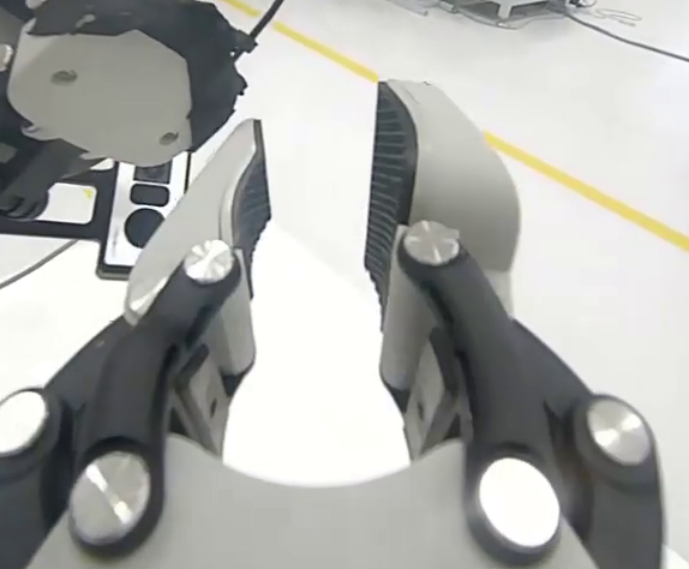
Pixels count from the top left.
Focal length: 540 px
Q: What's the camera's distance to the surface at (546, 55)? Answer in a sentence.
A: It's roughly 3.19 m from the lens.
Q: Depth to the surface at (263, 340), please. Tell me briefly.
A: Close to 0.52 m.
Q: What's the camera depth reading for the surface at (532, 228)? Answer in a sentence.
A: Its depth is about 1.89 m.
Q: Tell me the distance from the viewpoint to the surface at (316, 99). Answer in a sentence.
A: The surface at (316, 99) sits about 2.27 m away.
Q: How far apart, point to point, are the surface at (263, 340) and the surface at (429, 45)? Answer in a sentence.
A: My estimate is 2.93 m.
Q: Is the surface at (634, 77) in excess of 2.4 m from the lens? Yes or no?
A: Yes
